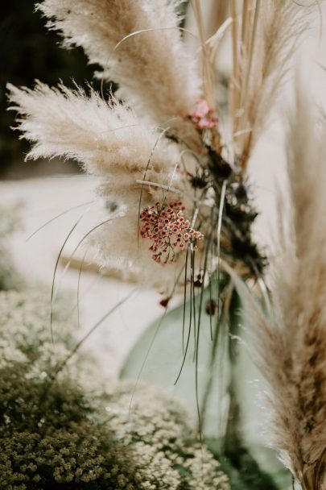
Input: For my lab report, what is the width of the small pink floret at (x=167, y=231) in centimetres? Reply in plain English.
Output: Something like 8.0cm.
